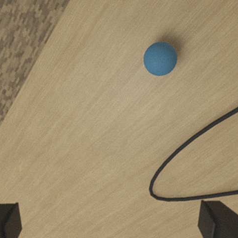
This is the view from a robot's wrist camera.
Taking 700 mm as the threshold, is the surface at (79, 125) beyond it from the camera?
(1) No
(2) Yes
1
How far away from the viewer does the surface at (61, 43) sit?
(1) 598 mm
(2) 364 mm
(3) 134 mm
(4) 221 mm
2
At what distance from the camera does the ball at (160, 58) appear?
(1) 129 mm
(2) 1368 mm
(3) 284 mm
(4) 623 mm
3
